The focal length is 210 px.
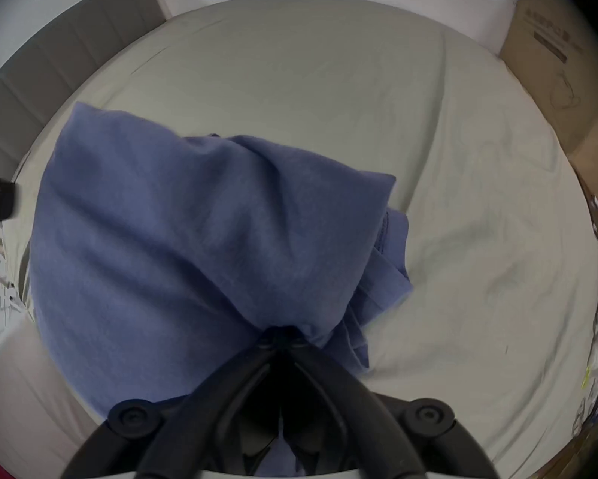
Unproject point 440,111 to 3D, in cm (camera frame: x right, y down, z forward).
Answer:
(14.4, -12.6, 15.8)

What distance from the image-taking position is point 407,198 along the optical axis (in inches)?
4.98

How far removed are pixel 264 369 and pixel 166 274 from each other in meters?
0.081

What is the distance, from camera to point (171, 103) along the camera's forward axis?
0.170 m

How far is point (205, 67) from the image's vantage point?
0.637 ft

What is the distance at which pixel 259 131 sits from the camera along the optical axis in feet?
0.479

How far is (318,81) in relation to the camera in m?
0.168

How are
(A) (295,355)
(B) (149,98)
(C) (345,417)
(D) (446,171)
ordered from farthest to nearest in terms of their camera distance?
(B) (149,98)
(D) (446,171)
(A) (295,355)
(C) (345,417)

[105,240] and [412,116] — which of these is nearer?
[105,240]

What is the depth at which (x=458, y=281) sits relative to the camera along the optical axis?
0.360 ft

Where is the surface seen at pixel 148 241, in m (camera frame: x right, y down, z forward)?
(-0.094, 0.001, 0.110)

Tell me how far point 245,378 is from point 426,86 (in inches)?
11.71

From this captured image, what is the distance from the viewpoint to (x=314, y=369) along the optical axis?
0.224 feet

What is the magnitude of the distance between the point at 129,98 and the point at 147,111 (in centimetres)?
9.4

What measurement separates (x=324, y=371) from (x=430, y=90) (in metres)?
0.273

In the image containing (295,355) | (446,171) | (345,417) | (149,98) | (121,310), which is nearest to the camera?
(345,417)

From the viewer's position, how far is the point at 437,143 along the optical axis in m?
0.143

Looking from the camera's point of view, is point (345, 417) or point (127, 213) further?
point (127, 213)

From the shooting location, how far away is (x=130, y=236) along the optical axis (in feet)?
0.362

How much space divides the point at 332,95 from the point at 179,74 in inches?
8.29

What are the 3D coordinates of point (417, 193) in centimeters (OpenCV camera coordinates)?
(8.0, -3.0, 12.8)

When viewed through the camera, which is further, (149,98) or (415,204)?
(149,98)

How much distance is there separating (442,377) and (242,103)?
0.836 feet
